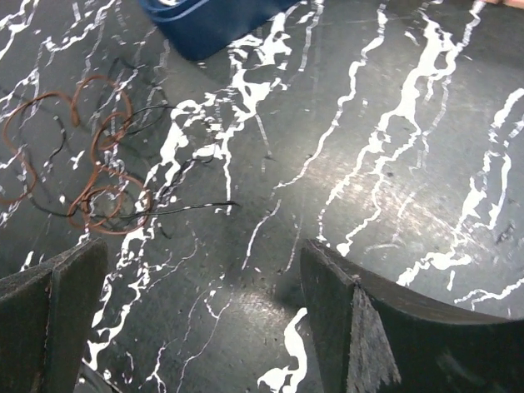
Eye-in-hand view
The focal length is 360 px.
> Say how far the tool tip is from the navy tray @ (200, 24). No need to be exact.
approximately 6 in
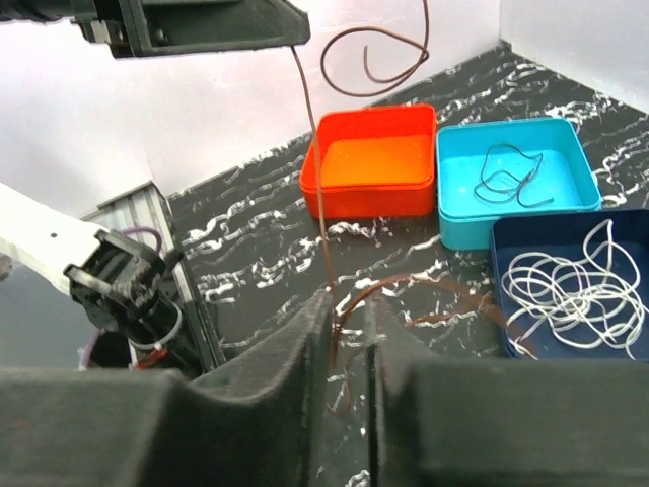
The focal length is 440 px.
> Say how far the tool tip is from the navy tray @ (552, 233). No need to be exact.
approximately 17 in
